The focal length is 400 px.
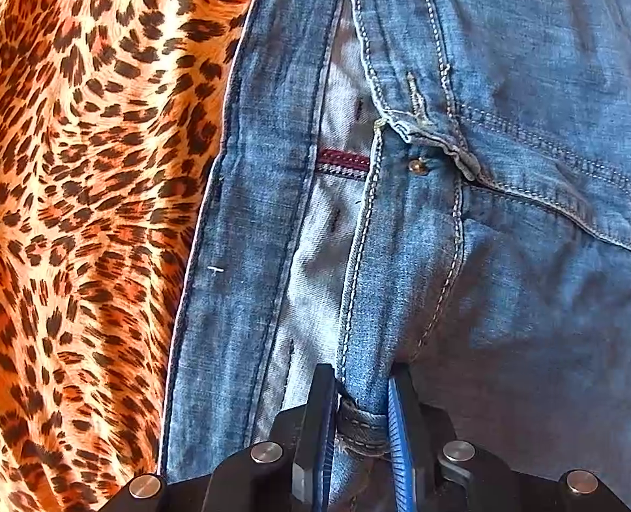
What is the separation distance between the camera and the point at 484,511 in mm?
58

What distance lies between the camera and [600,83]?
13.6cm

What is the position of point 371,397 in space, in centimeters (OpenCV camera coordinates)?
(1.7, 4.4, 12.0)

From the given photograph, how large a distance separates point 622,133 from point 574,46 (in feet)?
0.15

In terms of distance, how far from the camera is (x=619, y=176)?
0.14 m

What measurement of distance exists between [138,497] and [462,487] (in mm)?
67

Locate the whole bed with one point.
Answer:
(15, 140)

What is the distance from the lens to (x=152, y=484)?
7.0 centimetres

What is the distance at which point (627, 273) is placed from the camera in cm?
13.5

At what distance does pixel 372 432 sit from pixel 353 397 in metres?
0.01

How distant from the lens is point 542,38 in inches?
5.37

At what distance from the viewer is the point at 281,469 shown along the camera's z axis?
7.7 cm

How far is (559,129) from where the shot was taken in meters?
0.14

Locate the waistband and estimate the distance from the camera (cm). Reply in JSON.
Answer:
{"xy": [362, 430], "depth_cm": 11.9}

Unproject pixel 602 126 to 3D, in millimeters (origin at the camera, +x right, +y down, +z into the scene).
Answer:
(124, -59, 137)

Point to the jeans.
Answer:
(517, 140)

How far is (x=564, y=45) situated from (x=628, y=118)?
46mm
